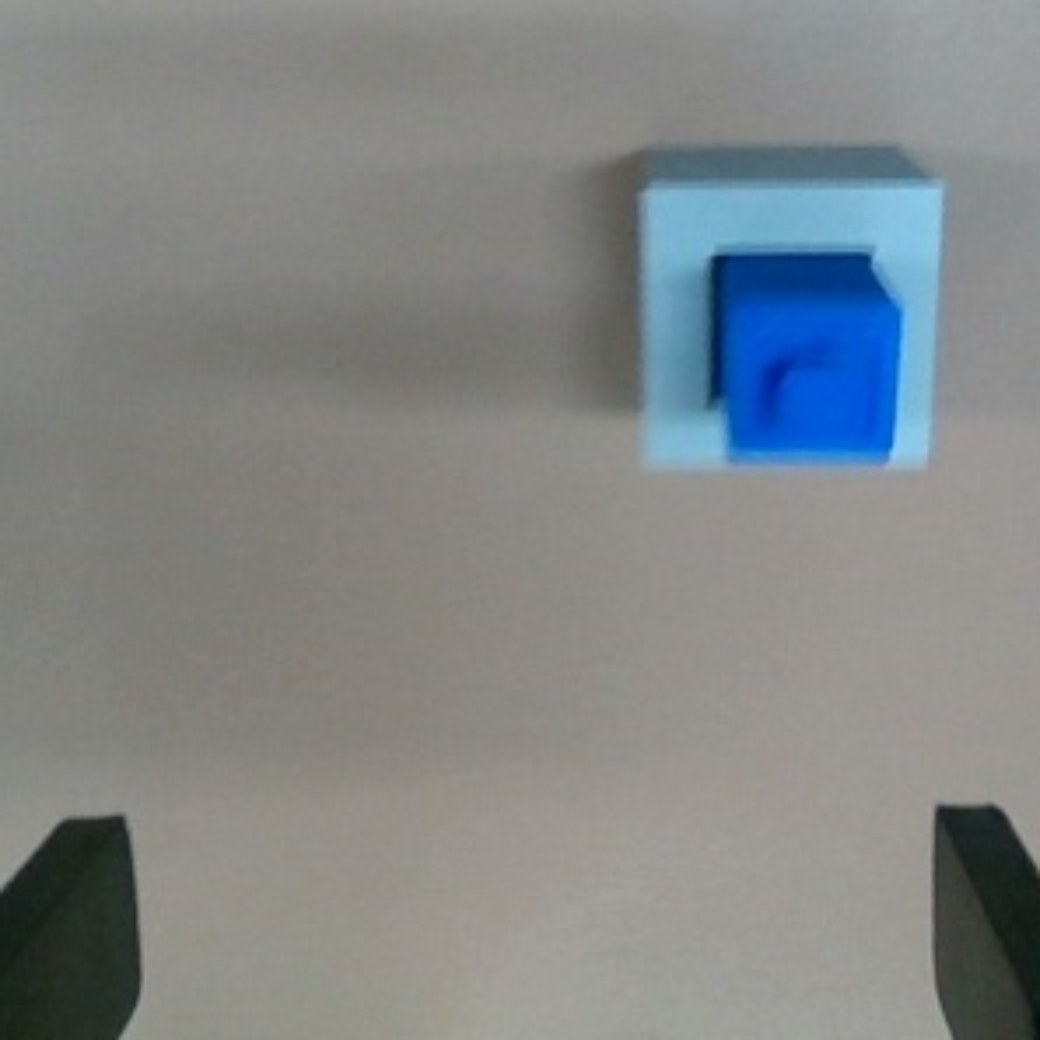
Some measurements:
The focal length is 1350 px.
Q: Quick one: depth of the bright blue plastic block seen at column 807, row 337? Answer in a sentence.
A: In camera coordinates, the bright blue plastic block seen at column 807, row 337 has a depth of 15.3 inches.
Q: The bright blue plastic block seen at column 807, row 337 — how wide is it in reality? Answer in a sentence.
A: To fit around the bright blue plastic block seen at column 807, row 337, the fingers should spread 2.0 inches.
